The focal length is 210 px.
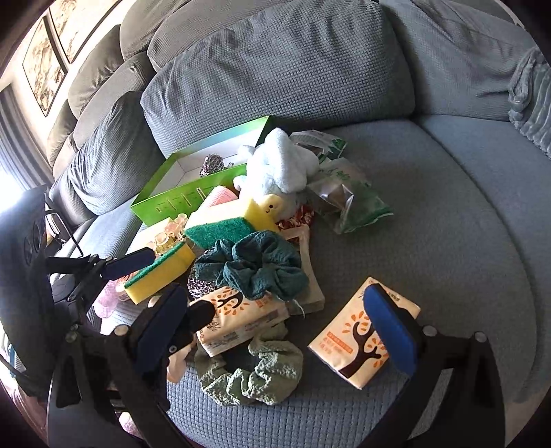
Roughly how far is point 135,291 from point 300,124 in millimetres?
417

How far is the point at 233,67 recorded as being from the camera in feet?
1.166

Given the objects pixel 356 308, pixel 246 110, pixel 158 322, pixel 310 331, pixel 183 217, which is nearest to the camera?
pixel 158 322

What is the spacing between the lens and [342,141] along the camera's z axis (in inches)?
12.74

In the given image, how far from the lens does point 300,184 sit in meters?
0.216

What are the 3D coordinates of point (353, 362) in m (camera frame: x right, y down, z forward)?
(0.051, 0.092, 0.113)

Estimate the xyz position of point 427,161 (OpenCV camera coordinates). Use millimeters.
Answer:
(242, -102, 266)

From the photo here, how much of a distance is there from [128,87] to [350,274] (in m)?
0.889

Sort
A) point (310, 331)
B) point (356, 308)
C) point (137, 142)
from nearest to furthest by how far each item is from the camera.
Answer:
point (356, 308)
point (310, 331)
point (137, 142)

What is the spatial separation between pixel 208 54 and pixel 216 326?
1.718ft

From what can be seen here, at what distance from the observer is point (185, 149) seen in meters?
0.467

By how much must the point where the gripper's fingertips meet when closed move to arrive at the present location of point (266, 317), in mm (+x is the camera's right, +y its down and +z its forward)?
(-9, 33, 18)

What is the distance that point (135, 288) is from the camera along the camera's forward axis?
20.5cm

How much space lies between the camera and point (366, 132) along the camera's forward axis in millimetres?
365

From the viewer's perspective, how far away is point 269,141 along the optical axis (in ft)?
0.709

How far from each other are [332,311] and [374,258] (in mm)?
66

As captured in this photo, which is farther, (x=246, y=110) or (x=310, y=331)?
(x=246, y=110)

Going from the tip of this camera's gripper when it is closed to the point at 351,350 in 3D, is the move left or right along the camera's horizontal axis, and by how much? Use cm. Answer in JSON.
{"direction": "right", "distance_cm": 5.0}

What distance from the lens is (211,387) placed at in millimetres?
132

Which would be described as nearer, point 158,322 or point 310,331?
point 158,322

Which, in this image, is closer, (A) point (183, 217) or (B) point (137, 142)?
(A) point (183, 217)

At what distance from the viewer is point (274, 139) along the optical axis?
0.211 metres

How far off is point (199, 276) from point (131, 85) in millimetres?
798

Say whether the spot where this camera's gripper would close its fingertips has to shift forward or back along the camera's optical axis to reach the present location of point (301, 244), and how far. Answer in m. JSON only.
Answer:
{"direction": "forward", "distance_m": 0.067}

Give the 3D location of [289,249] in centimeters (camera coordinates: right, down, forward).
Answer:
(1.0, 2.0, 17.1)

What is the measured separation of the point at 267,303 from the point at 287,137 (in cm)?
16.6

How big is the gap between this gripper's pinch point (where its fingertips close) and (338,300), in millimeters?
73
